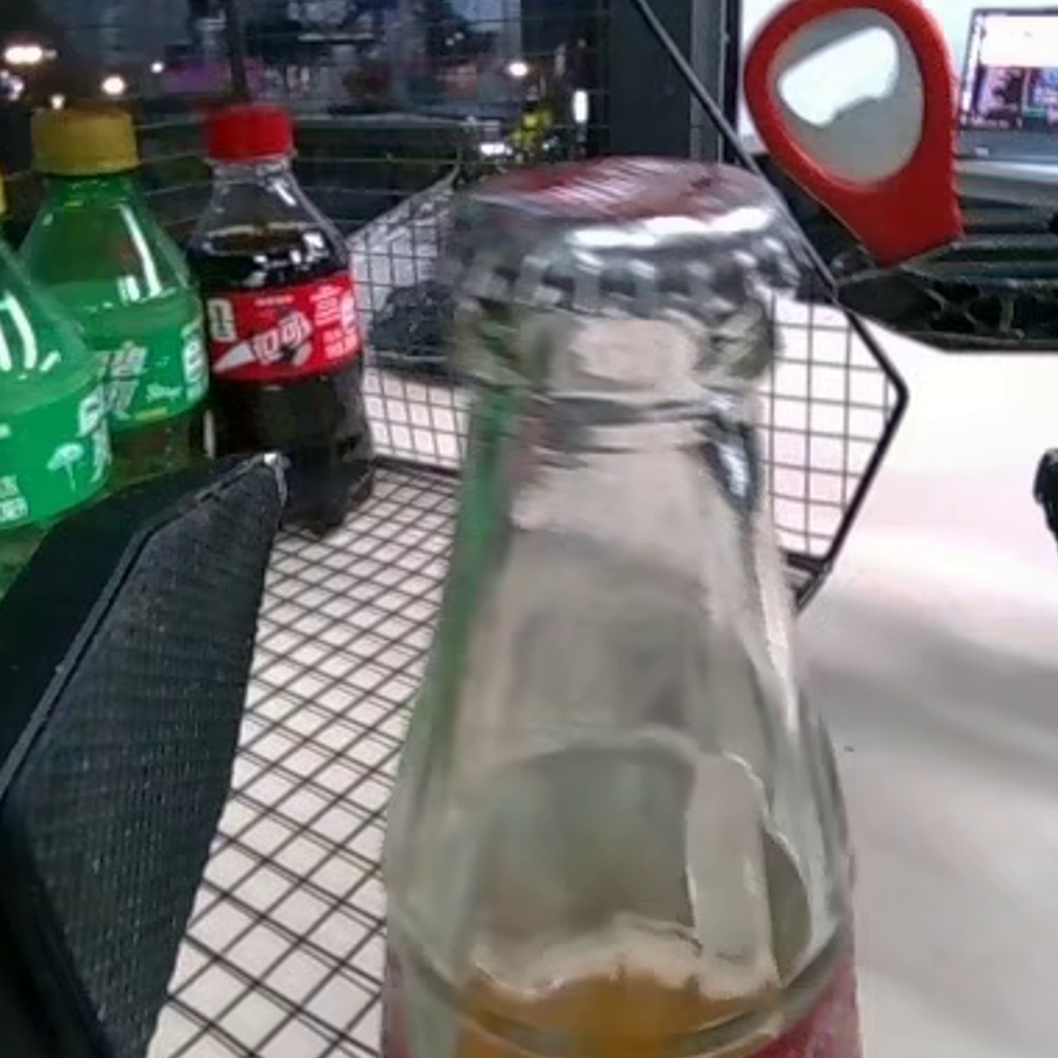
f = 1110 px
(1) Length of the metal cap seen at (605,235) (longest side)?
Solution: 0.030 meters
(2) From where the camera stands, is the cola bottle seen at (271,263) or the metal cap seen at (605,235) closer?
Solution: The metal cap
